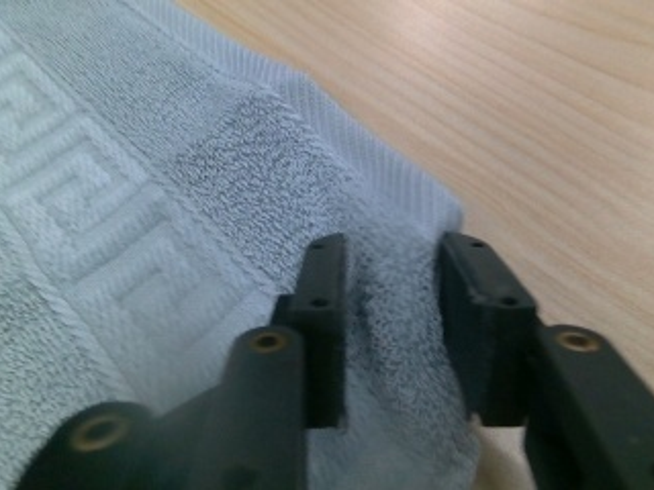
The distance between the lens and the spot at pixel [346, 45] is 165 mm.
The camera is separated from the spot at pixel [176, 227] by 127 mm.
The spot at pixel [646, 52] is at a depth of 148 mm.
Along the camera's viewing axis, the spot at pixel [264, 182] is 133 mm out.
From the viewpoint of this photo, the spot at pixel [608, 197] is 123 mm away.
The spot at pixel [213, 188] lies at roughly 136 mm from the camera.
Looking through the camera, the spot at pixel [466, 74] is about 152 mm away.
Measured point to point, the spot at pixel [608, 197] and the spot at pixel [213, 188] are 116 mm apart.
